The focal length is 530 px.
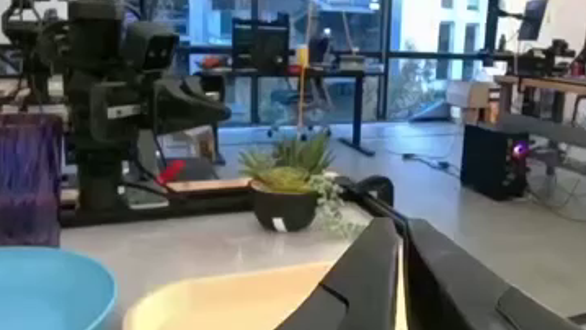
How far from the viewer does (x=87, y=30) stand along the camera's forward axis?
60.4 centimetres

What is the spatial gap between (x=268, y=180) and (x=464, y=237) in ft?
7.267

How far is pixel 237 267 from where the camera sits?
1.938 ft

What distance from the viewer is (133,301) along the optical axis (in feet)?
1.706

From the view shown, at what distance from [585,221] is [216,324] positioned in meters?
2.987

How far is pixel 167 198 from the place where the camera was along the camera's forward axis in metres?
0.756

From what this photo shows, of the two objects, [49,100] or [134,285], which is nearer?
[134,285]

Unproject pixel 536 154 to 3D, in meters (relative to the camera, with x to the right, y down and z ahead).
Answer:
(1.599, -0.070, 3.306)

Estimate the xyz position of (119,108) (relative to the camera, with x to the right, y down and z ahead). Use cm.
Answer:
(-18.7, -6.2, 60.6)

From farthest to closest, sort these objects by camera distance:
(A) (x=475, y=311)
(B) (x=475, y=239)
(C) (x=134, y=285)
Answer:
(B) (x=475, y=239) > (C) (x=134, y=285) > (A) (x=475, y=311)

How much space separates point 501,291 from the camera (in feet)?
0.233

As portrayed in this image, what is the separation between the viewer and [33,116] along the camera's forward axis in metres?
0.607

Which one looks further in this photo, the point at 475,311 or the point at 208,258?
the point at 208,258

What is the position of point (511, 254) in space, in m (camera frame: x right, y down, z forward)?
(1.072, 0.437, 2.485)

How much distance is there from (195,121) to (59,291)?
0.207 meters

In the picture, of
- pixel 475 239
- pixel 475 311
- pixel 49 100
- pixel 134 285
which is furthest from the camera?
pixel 475 239

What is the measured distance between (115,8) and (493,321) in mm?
617

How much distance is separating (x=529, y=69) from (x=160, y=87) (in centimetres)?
332.5

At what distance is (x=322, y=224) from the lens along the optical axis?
707mm

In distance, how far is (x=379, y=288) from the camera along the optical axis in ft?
0.240

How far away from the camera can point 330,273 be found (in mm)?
79

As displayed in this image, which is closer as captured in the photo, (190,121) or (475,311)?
(475,311)

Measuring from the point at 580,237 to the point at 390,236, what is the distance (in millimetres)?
2992
